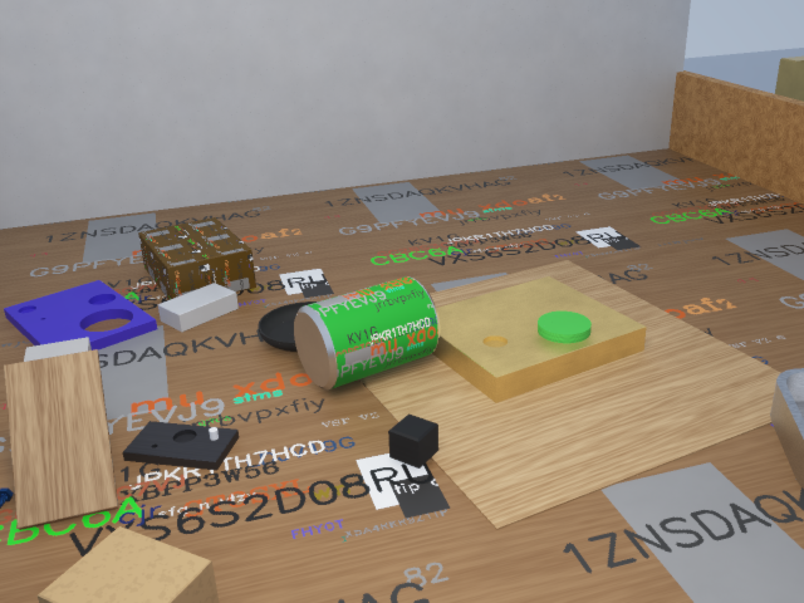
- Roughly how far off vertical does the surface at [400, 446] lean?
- 0°
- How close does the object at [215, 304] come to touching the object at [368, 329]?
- 5.9 inches
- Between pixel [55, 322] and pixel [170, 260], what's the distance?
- 5.1 inches
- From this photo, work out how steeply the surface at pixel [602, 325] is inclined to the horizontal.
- 0°
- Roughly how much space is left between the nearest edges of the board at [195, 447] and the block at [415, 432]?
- 4.9 inches
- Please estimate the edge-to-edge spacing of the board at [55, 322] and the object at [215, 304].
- 0.4 inches
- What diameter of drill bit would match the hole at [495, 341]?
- 0.9 inches
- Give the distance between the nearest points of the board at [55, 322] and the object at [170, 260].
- 1.4 inches
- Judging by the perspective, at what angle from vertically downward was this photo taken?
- 65°
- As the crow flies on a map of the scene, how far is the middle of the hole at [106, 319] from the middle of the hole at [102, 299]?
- 2.2 inches
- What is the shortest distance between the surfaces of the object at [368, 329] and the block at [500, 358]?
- 0.2 inches
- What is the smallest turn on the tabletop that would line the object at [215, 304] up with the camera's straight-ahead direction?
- 44°
